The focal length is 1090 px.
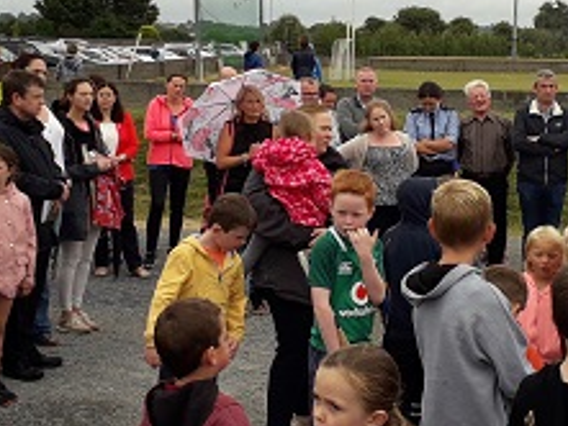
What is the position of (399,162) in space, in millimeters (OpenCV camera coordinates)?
(860, -372, 8012)

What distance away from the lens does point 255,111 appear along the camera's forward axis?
872cm

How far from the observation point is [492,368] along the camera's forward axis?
3520 millimetres

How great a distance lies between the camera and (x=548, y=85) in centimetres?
904

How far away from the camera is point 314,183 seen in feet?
17.5

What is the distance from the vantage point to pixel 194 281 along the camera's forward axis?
15.4 feet

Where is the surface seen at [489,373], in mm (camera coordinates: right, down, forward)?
(669, 520, 3524)

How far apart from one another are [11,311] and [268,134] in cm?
293

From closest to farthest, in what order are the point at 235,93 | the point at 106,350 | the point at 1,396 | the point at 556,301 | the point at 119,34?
1. the point at 556,301
2. the point at 1,396
3. the point at 106,350
4. the point at 235,93
5. the point at 119,34

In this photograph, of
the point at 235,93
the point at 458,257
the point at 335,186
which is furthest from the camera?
the point at 235,93

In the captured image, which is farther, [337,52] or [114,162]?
[337,52]

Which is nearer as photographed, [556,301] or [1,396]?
[556,301]

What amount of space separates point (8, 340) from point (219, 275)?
251cm

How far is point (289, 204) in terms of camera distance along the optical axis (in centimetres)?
532

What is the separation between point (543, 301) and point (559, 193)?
17.4ft

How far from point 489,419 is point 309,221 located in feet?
6.58

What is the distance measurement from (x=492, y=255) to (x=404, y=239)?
5056 millimetres

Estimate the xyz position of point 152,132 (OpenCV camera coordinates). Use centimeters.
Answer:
(-117, -73, 984)

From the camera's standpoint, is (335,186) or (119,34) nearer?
(335,186)

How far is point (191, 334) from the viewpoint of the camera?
10.5ft

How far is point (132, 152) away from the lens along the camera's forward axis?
905 centimetres

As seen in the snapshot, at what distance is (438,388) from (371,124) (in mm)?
4650

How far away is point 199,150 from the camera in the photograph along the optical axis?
8.99m
